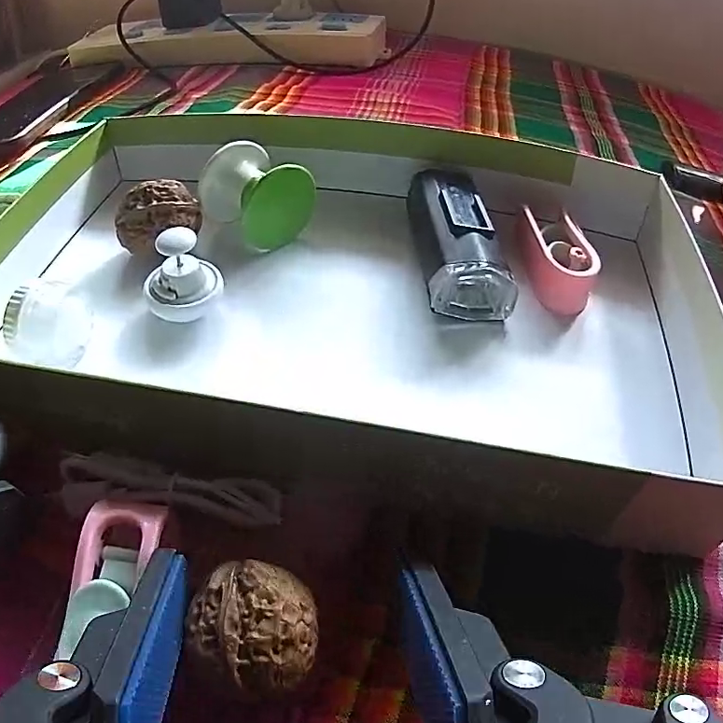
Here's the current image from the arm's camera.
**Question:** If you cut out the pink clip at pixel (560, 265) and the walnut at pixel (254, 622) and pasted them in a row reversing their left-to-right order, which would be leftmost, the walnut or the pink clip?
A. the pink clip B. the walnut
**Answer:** A.

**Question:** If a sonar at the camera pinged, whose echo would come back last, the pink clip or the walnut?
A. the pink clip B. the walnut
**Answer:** A.

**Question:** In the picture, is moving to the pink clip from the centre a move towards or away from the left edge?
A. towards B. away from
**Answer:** B.

